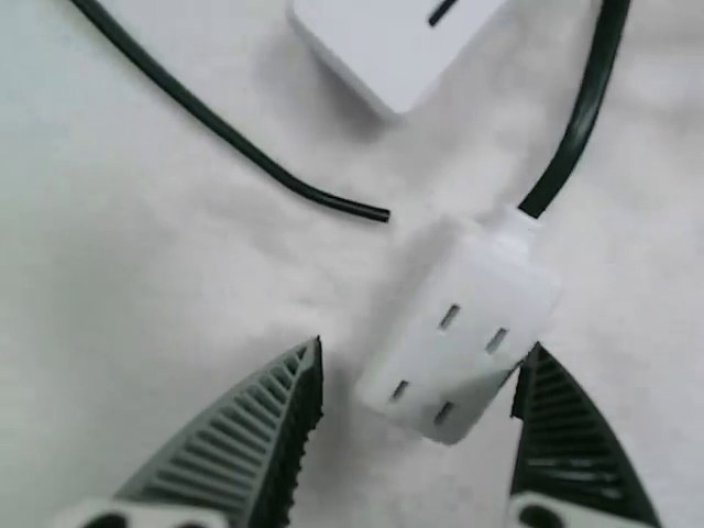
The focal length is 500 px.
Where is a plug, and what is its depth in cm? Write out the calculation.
Pixel: (475, 318)
Opposite edges: (403, 424), (538, 224)
Apparent size = √((538 - 403)² + (424 - 224)²) = 241 px
True size ≈ 5.9 cm
Distance = focal length × true size / apparent size = 500 × 5.9 / 241 = 12.2 cm
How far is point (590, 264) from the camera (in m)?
0.120
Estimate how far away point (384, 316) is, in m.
0.130
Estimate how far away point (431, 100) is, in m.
0.109
